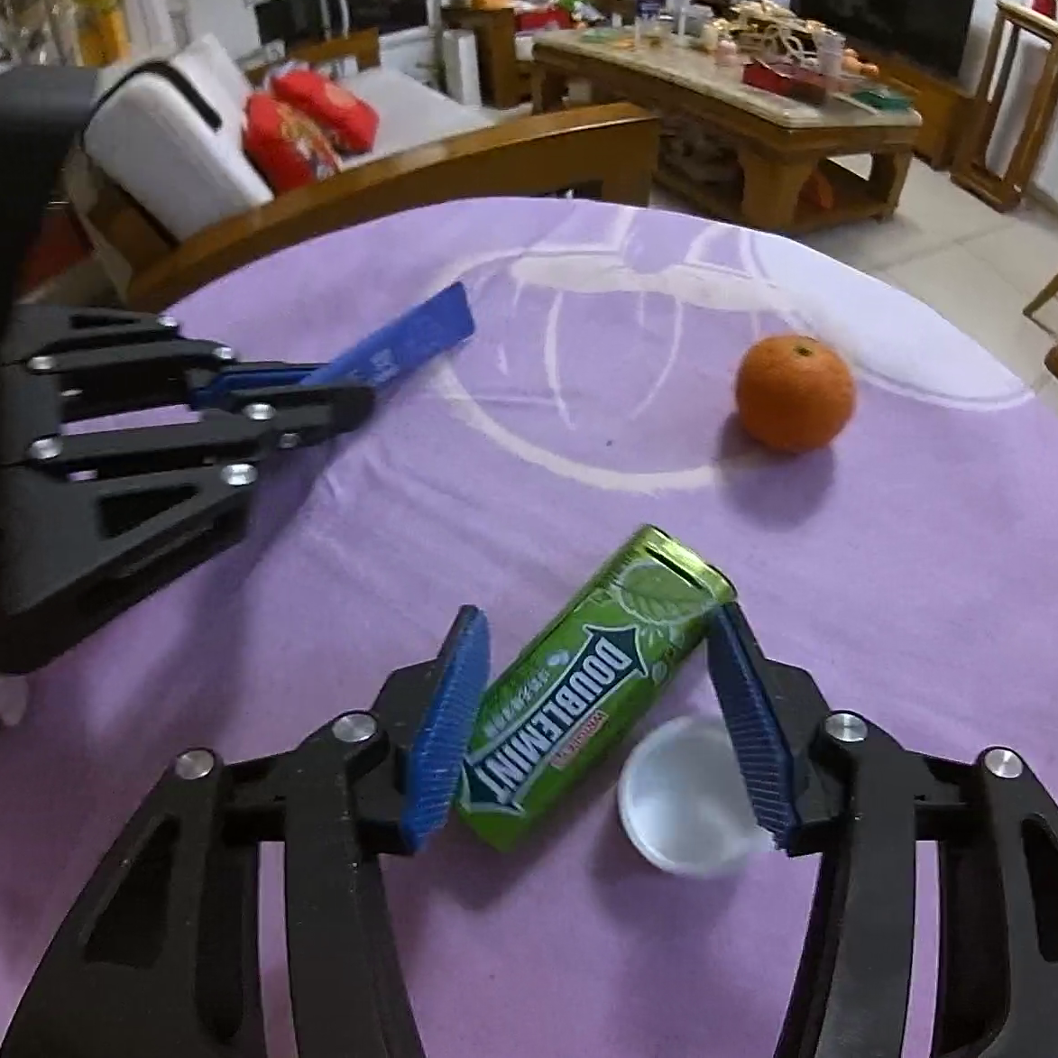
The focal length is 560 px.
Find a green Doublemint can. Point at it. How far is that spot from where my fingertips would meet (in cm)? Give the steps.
Where the fingertips would meet: at (596, 646), depth ≈ 12.9 cm
Green Doublemint can: at (588, 680), depth ≈ 11.3 cm
Ahead = object depth - fingertip depth = 11.3 - 12.9 = -1.6 cm
Right of the fingertips ≈ -0.2 cm
Down from the fingertips ≈ 0.3 cm
Total distance = sqrt(ahead^2 + right^2 + down^2) = sqrt((-1.6)^2 + (-0.2)^2 + 0.3^2) = 1.6 cm
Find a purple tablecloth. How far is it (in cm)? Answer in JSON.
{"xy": [949, 607], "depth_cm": 13.8}
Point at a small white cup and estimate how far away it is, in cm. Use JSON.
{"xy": [678, 797], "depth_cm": 10.7}
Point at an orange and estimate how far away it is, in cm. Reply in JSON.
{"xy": [795, 394], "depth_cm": 15.0}
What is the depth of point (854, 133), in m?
1.255
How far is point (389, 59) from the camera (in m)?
2.376
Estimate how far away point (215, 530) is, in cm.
10.2
